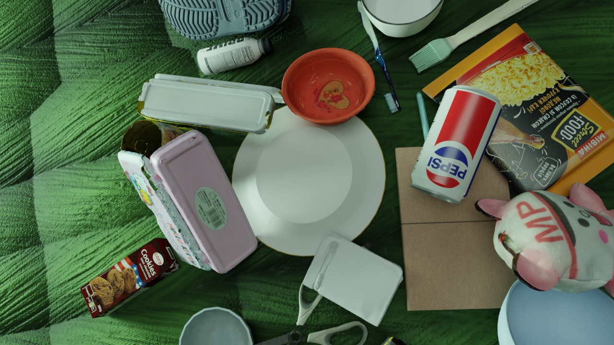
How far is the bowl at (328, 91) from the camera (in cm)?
62.7
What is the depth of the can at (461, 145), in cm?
53.7
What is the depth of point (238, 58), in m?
0.67
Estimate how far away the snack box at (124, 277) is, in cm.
65.8
